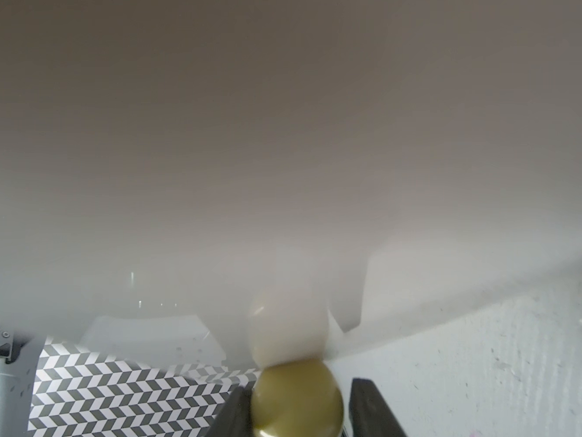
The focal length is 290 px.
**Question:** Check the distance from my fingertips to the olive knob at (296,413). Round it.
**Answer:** 0.02 meters

